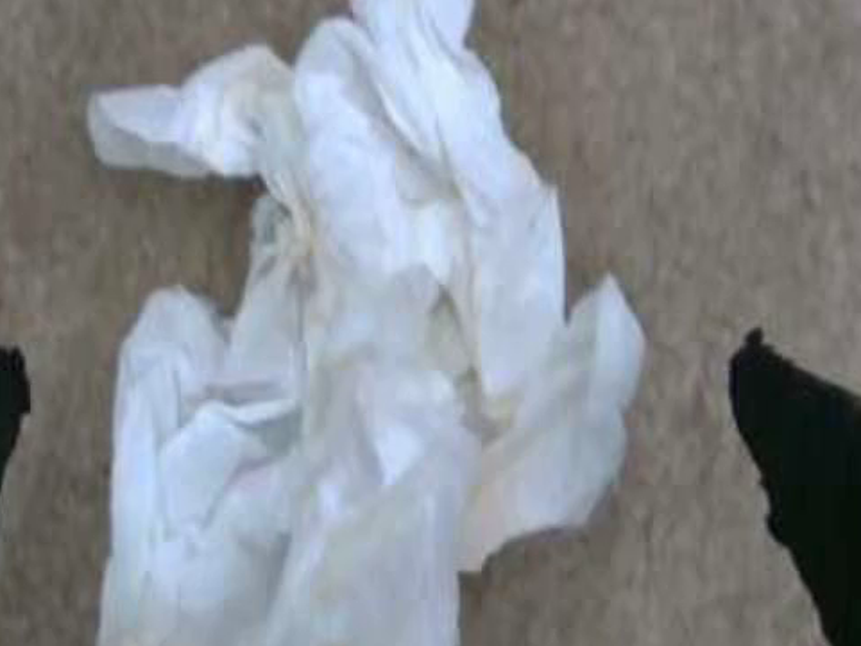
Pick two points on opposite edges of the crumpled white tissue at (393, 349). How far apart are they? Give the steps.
Actual size ≈ 7.4 cm
Endpoints: (121, 353), (646, 346)
Size in pixels = √((646 − 121)² + (353 − 346)²) = 525 px
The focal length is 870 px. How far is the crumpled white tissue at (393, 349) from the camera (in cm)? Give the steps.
Distance = focal length × actual size ÷ size in pixels = 870 × 7.4 ÷ 525 = 12.3 cm
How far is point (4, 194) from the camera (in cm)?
14.2
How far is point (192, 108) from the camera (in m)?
0.130
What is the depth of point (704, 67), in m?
0.140
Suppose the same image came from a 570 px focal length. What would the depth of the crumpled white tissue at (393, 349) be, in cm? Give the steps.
Distance = focal length × actual size ÷ size in pixels = 570 × 7.4 ÷ 525 = 8.0 cm
